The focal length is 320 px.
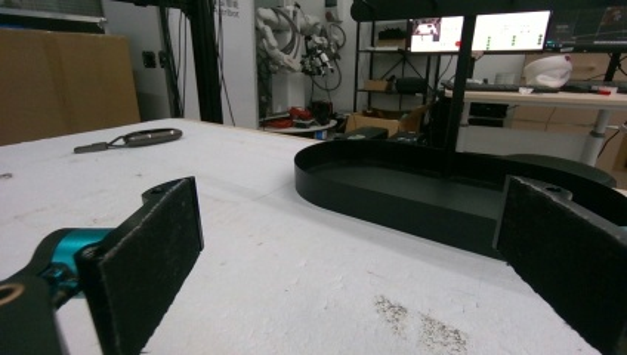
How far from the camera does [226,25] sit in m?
2.374

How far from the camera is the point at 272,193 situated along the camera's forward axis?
13.19 inches

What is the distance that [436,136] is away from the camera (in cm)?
283.5

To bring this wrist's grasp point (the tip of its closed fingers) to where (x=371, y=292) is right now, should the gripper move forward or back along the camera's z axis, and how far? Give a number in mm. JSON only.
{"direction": "forward", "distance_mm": 84}

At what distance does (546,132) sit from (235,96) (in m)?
2.080

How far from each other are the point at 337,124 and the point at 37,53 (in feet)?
8.179

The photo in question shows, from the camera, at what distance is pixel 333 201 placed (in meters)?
0.293

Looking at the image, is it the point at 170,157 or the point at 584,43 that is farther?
the point at 584,43

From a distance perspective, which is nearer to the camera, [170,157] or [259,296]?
[259,296]

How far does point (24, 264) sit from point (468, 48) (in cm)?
41.0

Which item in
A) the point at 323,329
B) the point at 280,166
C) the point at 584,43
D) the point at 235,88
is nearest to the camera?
the point at 323,329

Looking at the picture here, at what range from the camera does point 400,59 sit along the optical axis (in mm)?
3147

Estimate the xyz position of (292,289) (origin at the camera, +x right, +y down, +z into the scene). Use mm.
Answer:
(-13, 70, 199)

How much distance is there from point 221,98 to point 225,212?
134.6 centimetres

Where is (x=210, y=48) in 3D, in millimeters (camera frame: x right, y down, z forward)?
(-455, -572, 1420)

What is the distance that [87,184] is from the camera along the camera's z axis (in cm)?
35.7

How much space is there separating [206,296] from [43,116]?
198.3 centimetres

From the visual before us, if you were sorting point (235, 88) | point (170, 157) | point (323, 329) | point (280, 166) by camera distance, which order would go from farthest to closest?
point (235, 88), point (170, 157), point (280, 166), point (323, 329)

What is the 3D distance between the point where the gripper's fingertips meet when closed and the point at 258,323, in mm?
103

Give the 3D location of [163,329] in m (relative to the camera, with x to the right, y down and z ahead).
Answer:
(-0.080, 0.081, 0.169)

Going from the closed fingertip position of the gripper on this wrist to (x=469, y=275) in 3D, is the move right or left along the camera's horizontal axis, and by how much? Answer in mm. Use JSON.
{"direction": "right", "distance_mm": 93}

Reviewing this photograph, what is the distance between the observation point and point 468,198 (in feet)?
1.058

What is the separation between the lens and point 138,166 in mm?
415

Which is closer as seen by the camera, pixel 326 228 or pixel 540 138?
pixel 326 228

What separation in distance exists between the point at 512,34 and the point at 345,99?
217.2cm

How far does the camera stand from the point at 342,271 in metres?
0.215

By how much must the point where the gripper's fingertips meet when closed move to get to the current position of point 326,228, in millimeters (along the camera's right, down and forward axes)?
(2, 36, 155)
